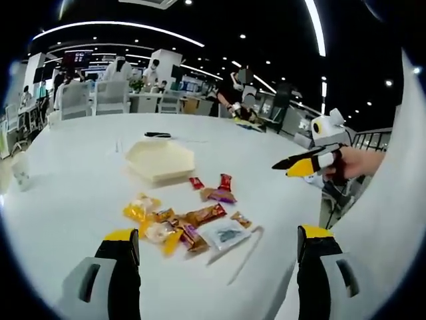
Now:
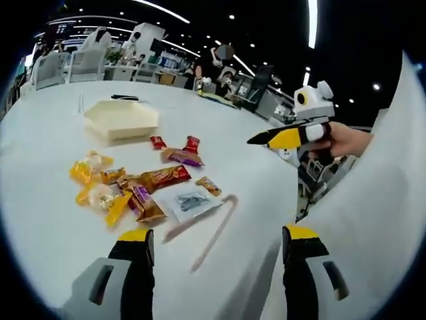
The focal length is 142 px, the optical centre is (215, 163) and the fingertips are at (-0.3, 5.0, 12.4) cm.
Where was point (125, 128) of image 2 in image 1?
[167, 172]
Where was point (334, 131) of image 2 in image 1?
[345, 156]
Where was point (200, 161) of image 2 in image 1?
[233, 198]
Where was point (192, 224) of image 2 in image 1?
[229, 250]
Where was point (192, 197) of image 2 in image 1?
[228, 230]
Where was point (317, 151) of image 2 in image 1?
[331, 174]
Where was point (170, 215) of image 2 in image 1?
[212, 245]
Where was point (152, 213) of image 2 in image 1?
[199, 244]
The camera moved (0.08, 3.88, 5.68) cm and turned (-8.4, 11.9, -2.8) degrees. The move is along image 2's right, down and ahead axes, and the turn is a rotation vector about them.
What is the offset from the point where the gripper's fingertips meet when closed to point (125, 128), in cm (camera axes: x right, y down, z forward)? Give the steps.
Same point in image 1: (167, 172)
Lens distortion: too large to triangulate
Estimated depth ≈ 22.4 cm
Right of the camera ≈ -17.2 cm
Down from the camera ≈ -6.7 cm
From the fingertips = (right, down, depth) - fingertips = (-17.2, -6.7, 22.4) - (-0.3, 5.0, 12.4) = (-16.9, -11.7, 10.0) cm
Between the fingers? no
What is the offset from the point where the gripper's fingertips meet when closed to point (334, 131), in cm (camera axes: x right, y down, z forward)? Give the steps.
Same point in image 1: (345, 156)
Lens distortion: too large to triangulate
Estimated depth ≈ 18.8 cm
Right of the camera ≈ 22.0 cm
Down from the camera ≈ -5.9 cm
From the fingertips = (right, down, depth) - fingertips = (22.0, -5.9, 18.8) - (-0.3, 5.0, 12.4) = (22.3, -10.9, 6.4) cm
Between the fingers? no
